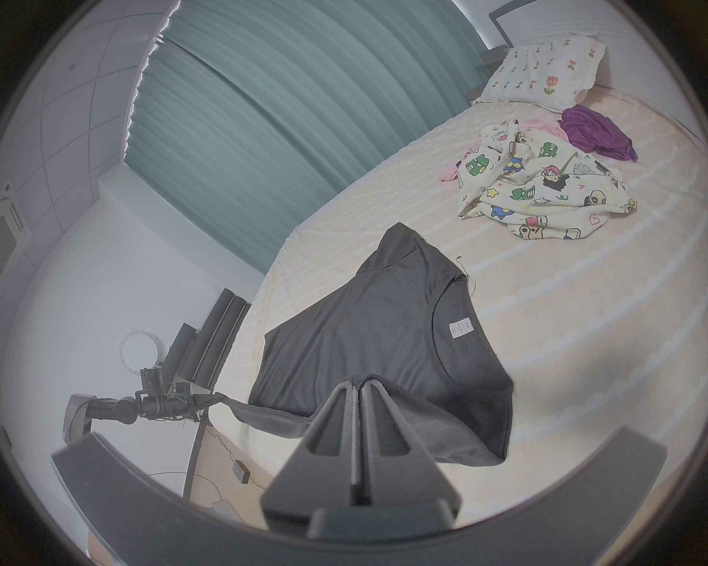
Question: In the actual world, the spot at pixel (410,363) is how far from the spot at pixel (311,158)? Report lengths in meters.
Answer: Taking depth into account, the spot at pixel (410,363) and the spot at pixel (311,158) are 1.675 m apart.

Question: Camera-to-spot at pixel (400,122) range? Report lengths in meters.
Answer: The distance from the camera to the spot at pixel (400,122) comes out to 1.129 m.

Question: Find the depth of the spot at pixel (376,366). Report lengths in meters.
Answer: The spot at pixel (376,366) is at a depth of 0.294 m.

